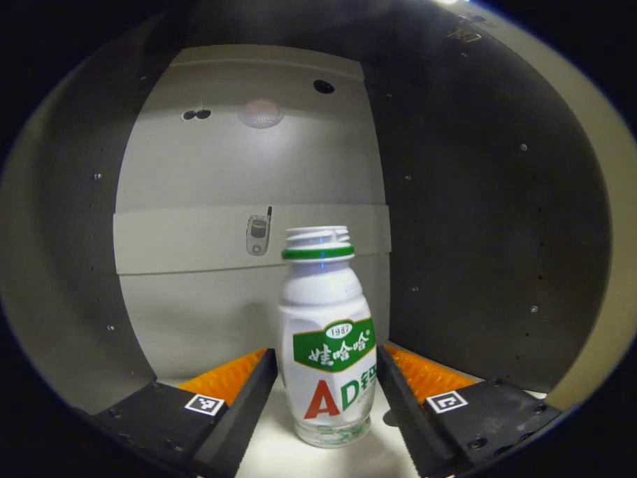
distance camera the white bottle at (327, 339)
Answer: about 94 millimetres
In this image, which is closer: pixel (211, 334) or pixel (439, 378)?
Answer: pixel (439, 378)
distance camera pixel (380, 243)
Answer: about 308 millimetres
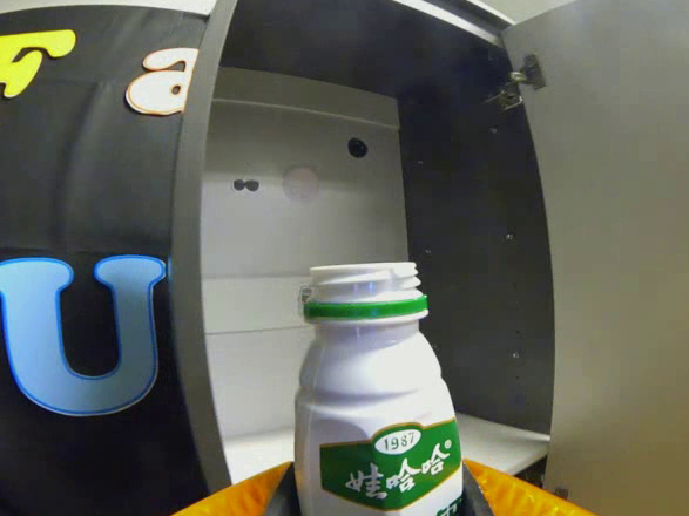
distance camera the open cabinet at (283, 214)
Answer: about 505 millimetres
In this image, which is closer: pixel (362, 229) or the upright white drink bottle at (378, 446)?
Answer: the upright white drink bottle at (378, 446)
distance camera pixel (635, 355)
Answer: about 261 millimetres
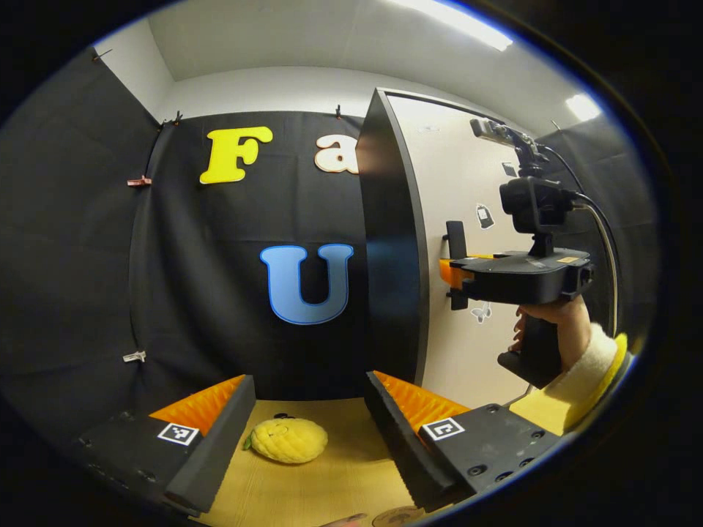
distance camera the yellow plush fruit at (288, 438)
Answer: about 377 millimetres
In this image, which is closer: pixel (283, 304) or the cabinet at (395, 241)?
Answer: the cabinet at (395, 241)
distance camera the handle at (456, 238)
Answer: about 327 millimetres
